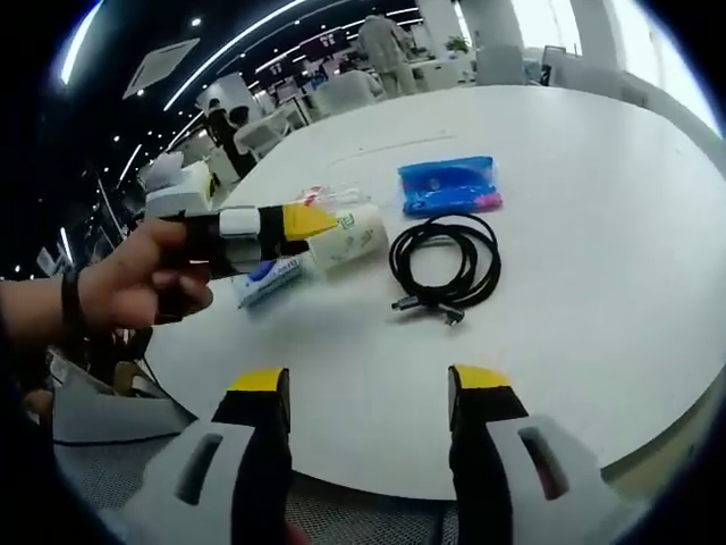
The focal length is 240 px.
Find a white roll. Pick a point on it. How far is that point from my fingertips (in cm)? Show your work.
Where the fingertips would meet: pixel (387, 366), depth ≈ 12.8 cm
White roll: pixel (359, 233), depth ≈ 25.1 cm
Ahead = object depth − fingertip depth = 25.1 − 12.8 = 12.3 cm
Right of the fingertips ≈ -2.0 cm
Down from the fingertips ≈ -9.2 cm
Distance = √(ahead² + right² + down²) = √(12.3² + (-2.0)² + (-9.2)²) = 15.5 cm
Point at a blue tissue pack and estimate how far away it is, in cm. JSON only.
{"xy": [452, 186], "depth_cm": 29.0}
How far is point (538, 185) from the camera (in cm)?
26.1
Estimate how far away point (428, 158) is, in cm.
39.5
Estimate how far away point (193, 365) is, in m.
0.27
